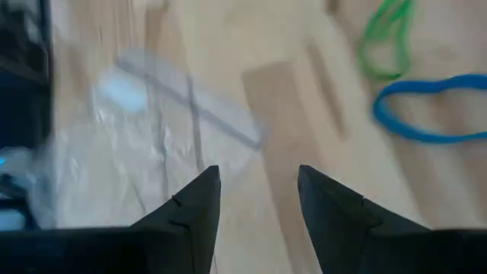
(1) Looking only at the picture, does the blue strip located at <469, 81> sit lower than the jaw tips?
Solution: no
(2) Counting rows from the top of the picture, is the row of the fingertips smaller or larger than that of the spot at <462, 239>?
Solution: smaller
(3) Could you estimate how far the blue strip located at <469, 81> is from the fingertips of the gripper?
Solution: 0.185 m
